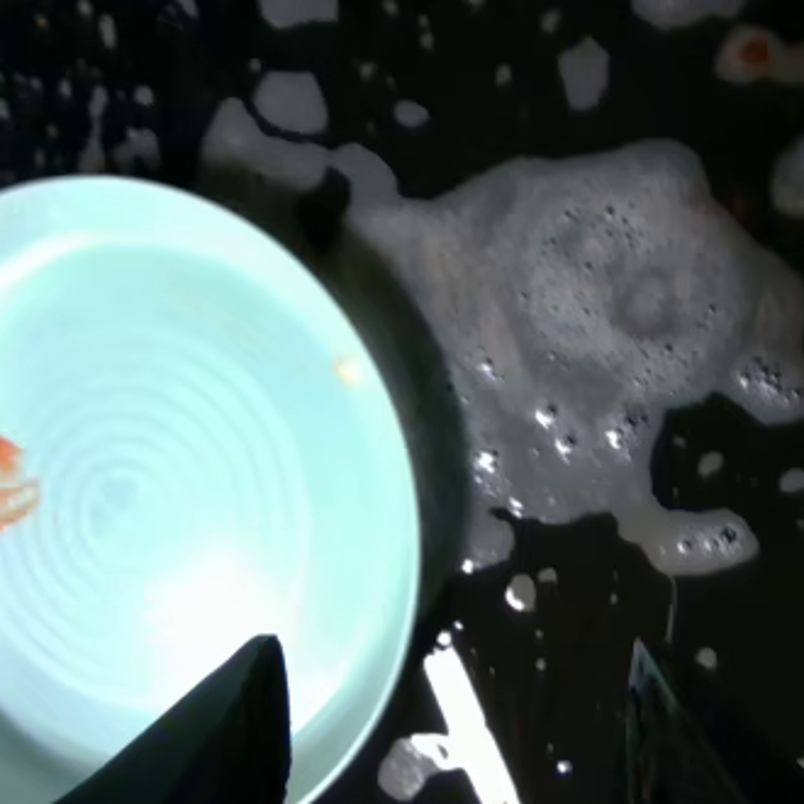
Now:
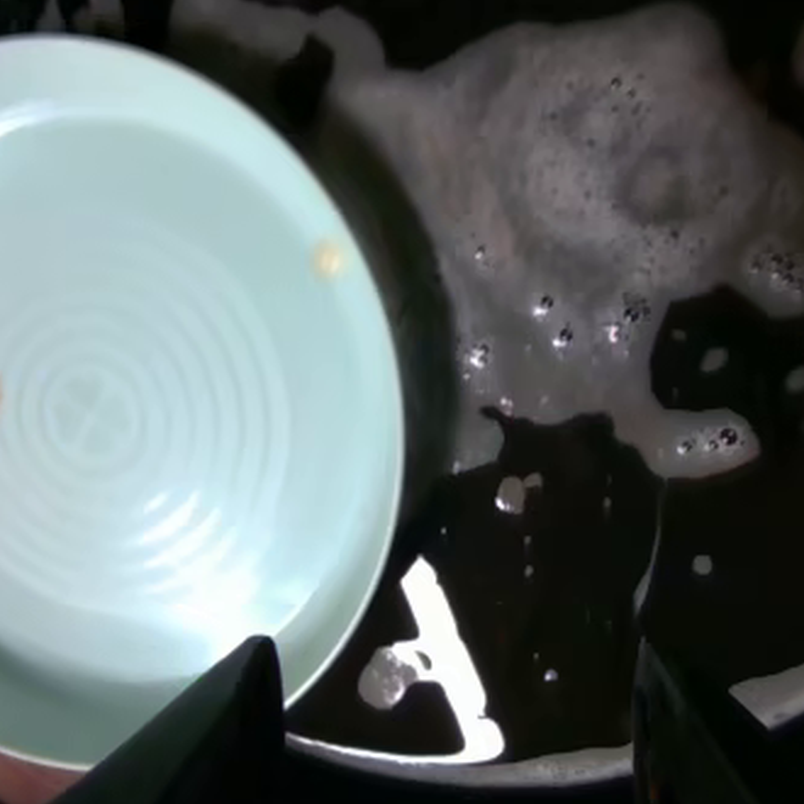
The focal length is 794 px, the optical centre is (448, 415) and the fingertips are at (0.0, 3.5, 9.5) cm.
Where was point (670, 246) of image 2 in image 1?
[665, 358]
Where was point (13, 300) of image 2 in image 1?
[51, 409]
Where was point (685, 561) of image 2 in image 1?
[690, 654]
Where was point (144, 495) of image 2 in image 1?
[173, 590]
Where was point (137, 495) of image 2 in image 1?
[166, 590]
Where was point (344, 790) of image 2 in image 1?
out of view
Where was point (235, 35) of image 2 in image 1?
[260, 167]
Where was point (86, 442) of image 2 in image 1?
[118, 539]
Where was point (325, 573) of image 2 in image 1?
[345, 670]
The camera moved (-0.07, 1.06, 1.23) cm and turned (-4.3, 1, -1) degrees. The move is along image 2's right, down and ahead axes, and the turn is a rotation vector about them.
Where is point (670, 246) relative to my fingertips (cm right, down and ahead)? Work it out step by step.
Same point in image 1: (665, 358)
Lens distortion: small
With the camera's turn undone = (665, 358) rotated by (4.3, -1, 1) degrees = (653, 302)
Disparity in y = 302 - 246 = 56 px
Pixels from centre = 302 - 415 = -113 px
Depth = (focal length * move down - pixels from centre * move ahead) / disparity = (794 * 1.06 - (-113) * 1.23) / 56 = (841.64 - (-138.99)) / 56 = 980.63 / 56 = 17.5 cm
Right of the camera = (x - centre x) * depth / focal length = (670 - 448) * 17.5 / 794 = 4.9 cm
Down from the camera = (y - centre y) * depth / focal length = (246 - 415) * 17.5 / 794 = -3.7 cm
Offset = (right, down, depth) - fingertips = (4.9, -3.7, 17.5) - (0.0, 3.5, 9.5) = (4.9, -7.2, 8.0) cm
Between the fingers? no
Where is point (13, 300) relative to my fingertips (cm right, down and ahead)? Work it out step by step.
Same point in image 1: (51, 409)
Lens distortion: small
With the camera's turn undone = (51, 409) rotated by (4.3, -1, 1) degrees = (33, 342)
Disparity in y = 342 - 300 = 42 px
Pixels from centre = 342 - 415 = -73 px
Depth = (focal length * move down - pixels from centre * move ahead) / disparity = (794 * 1.06 - (-73) * 1.23) / 42 = (841.64 - (-89.79)) / 42 = 931.43 / 42 = 22.2 cm
Right of the camera = (x - centre x) * depth / focal length = (13 - 448) * 22.2 / 794 = -12.2 cm
Down from the camera = (y - centre y) * depth / focal length = (300 - 415) * 22.2 / 794 = -3.2 cm
Offset = (right, down, depth) - fingertips = (-12.2, -3.2, 22.2) - (0.0, 3.5, 9.5) = (-12.2, -6.7, 12.7) cm
Between the fingers? no
